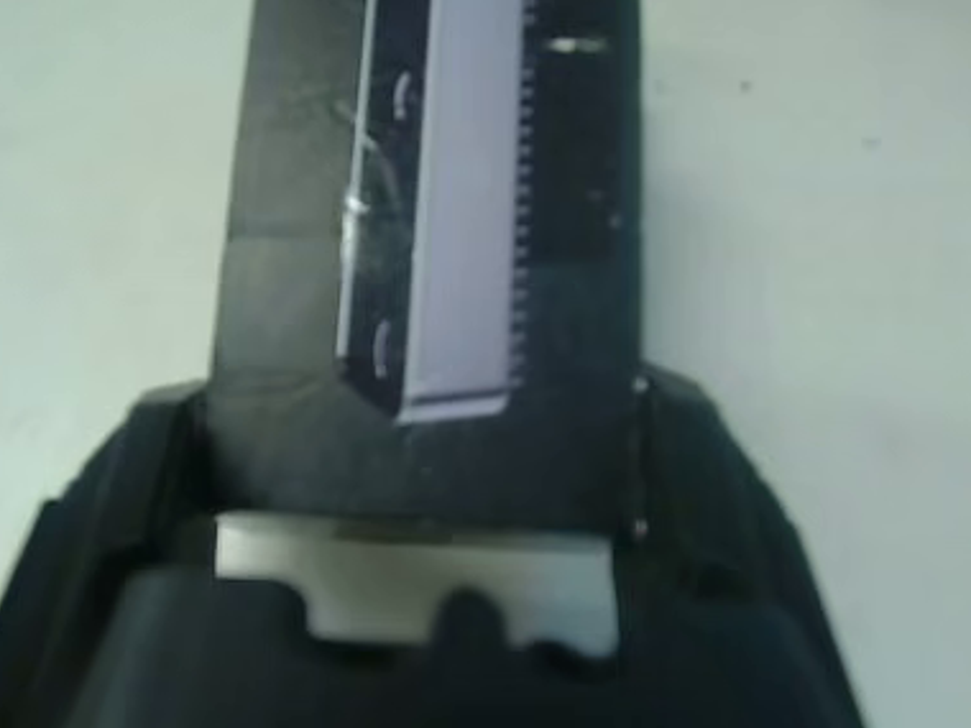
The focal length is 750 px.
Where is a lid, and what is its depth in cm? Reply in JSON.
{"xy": [433, 169], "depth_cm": 10.2}
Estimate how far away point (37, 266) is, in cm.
16.0
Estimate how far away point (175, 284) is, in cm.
15.8
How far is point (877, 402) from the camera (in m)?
0.143
